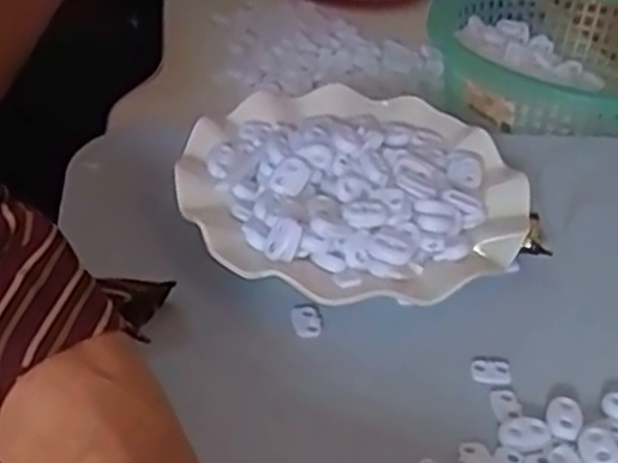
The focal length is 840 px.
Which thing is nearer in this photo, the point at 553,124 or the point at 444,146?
the point at 444,146

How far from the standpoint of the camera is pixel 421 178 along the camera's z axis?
454 millimetres

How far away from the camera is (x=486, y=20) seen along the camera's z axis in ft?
2.582

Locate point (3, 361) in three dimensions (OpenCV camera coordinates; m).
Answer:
(-0.106, 0.046, 0.292)

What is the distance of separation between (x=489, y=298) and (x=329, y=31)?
0.467 meters

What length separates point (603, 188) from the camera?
1.702ft

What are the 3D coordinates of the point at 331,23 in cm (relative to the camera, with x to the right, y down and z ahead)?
(2.3, -20.2, 84.1)

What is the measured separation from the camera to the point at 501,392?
369 millimetres

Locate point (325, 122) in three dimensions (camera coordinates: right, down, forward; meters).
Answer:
(0.010, -0.062, 0.492)

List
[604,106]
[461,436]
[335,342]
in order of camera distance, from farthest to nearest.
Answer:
[604,106] > [335,342] > [461,436]

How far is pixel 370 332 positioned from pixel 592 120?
0.906ft

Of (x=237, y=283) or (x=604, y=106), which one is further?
(x=604, y=106)

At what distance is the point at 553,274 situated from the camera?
45.1cm

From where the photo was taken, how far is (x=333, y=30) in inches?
32.25

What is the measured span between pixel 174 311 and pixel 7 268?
100 millimetres

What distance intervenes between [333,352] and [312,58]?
1.499 ft

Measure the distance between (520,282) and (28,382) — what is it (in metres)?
0.259

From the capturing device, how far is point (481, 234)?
0.438m

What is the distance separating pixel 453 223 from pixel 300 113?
129mm

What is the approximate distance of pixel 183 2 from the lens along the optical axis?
0.941m

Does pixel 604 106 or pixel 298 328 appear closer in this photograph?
pixel 298 328

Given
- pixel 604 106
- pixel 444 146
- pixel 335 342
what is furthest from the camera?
pixel 604 106

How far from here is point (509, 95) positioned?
60.8cm
